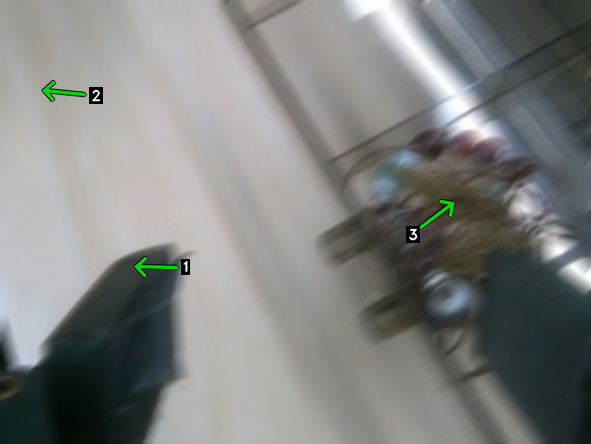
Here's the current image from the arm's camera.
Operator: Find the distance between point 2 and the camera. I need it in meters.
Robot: 0.263 meters.
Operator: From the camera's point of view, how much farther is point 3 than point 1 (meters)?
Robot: 0.060 meters.
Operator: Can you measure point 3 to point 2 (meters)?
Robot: 0.214 meters.
